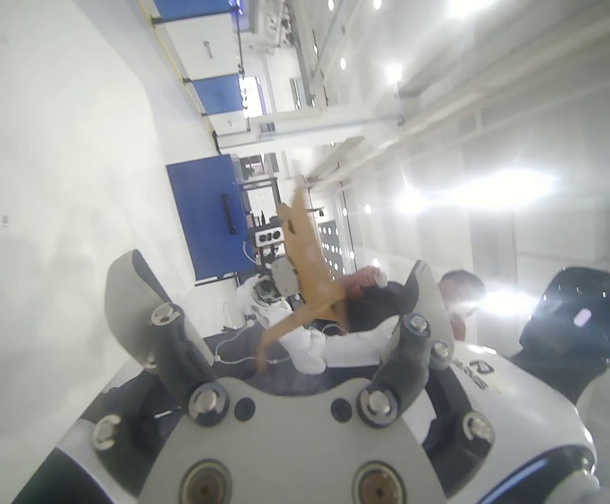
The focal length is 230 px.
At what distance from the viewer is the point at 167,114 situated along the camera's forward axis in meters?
2.995

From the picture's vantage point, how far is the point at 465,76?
13.146ft

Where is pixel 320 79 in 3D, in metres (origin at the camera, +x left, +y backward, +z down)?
(-0.632, -5.792, -4.480)

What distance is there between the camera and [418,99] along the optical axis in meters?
5.122

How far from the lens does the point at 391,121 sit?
5867 mm

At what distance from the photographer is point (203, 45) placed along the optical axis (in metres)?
3.303

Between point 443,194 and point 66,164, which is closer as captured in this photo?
point 66,164

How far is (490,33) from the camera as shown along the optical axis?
3.242 metres

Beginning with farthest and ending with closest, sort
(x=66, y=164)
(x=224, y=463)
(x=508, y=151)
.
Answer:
(x=508, y=151)
(x=66, y=164)
(x=224, y=463)

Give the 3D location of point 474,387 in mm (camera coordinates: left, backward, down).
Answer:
(-281, -340, 212)

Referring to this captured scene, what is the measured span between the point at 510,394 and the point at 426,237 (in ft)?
21.494

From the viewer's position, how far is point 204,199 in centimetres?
74.7

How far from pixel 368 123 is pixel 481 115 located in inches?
95.39

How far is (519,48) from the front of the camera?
10.053 feet

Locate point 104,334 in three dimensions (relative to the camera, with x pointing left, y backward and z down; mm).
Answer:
(258, -294, 111)

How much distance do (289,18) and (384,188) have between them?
16.531ft

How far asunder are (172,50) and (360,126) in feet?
14.358

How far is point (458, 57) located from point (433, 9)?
0.943 metres

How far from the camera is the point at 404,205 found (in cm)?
641.3

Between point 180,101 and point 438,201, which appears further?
point 438,201

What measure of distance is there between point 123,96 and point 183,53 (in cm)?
420.5

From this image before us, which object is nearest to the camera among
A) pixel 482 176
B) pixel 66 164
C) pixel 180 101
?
pixel 66 164

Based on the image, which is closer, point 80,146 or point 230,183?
point 80,146
